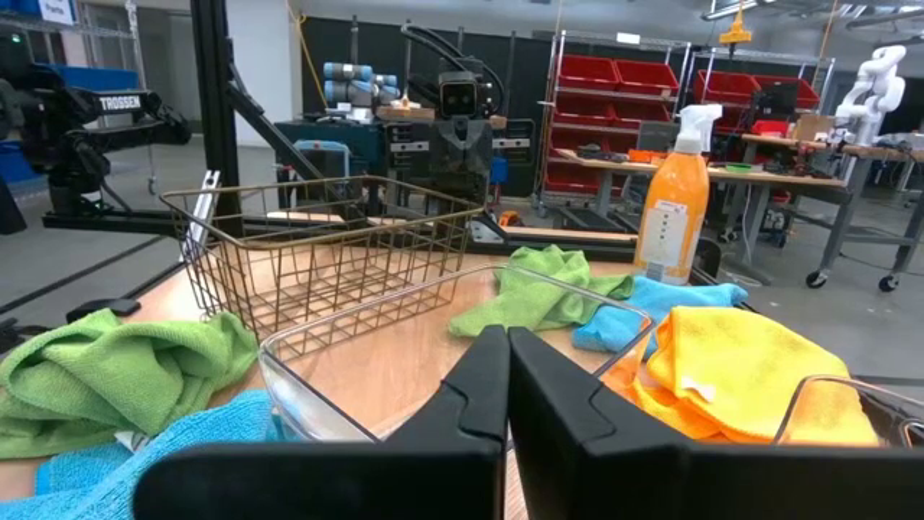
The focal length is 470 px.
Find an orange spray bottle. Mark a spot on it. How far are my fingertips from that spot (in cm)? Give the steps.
Where the fingertips would meet: pixel (511, 342), depth ≈ 10.9 cm
Orange spray bottle: pixel (679, 189), depth ≈ 59.9 cm
Ahead = object depth − fingertip depth = 59.9 − 10.9 = 49.0 cm
Right of the fingertips ≈ 26.4 cm
Down from the fingertips ≈ -11.2 cm
Straight-line distance = √(ahead² + right² + down²) = √(49.0² + 26.4² + (-11.2)²) = 56.8 cm
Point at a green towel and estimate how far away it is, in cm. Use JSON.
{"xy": [104, 376], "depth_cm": 28.5}
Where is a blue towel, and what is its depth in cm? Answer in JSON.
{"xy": [614, 325], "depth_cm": 51.1}
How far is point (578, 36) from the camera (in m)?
4.090
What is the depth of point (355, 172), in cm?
271.4
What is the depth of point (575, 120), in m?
4.157
